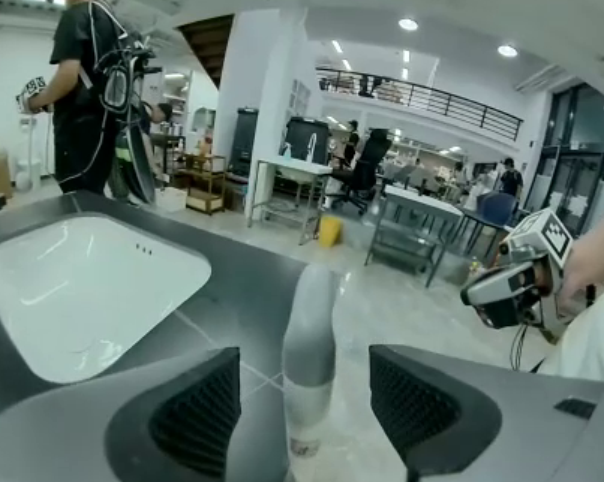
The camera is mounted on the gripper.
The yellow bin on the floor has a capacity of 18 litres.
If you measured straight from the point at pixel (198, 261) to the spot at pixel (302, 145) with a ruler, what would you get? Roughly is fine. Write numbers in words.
Two hundred fifty-one centimetres.
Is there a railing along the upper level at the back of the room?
Yes, there is.
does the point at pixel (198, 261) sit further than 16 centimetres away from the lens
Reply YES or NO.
YES.
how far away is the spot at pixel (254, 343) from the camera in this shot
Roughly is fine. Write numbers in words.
Twenty-four centimetres.
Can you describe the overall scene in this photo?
This is a wide-angle view of a large, bright indoor workspace with tables, chairs and several people. In front there is a dark surface with a white basin, and two dark gripper jaws are at the bottom. A railed upper level runs along the back.
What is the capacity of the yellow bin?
18 litres
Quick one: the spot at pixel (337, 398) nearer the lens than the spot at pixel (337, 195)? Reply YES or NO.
YES.
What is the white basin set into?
The white basin is set into a dark grey countertop.
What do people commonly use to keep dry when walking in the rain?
An umbrella
